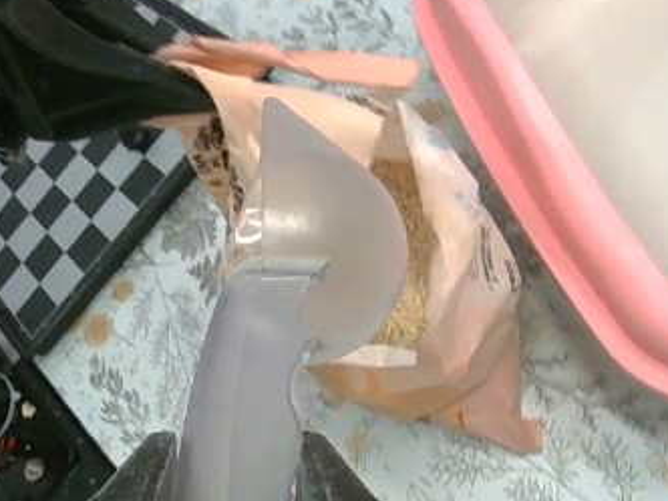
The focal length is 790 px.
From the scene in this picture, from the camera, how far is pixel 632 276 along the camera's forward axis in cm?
38.0

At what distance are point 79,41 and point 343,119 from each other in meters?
0.11

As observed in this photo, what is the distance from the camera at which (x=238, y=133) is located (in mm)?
335

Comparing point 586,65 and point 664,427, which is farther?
point 586,65

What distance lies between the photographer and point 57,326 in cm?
64.3

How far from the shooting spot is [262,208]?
17.3 centimetres

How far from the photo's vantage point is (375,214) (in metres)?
0.18

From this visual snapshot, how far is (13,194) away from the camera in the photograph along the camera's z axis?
72.7 cm

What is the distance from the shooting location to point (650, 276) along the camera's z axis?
1.240 feet

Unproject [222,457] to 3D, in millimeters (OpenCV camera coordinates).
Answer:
(-19, 35, 131)

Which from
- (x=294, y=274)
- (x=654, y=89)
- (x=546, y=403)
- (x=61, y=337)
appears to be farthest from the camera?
(x=61, y=337)

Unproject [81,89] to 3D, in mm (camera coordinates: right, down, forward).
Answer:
(-105, -67, 330)

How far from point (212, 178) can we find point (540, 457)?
9.81 inches

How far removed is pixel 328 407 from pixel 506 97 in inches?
9.10

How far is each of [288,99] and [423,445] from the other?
0.829ft

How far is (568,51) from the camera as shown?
1.881 feet

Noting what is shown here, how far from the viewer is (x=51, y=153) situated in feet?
2.39

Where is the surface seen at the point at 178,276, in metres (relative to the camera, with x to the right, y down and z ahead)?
(-0.126, 0.021, 0.631)

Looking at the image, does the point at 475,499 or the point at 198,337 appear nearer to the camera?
the point at 475,499

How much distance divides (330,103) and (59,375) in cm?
40.3

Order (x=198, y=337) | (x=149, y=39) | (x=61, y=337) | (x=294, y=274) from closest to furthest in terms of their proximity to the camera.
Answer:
(x=294, y=274) < (x=149, y=39) < (x=198, y=337) < (x=61, y=337)

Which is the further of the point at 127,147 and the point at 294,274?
the point at 127,147

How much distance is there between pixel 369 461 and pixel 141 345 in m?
0.22
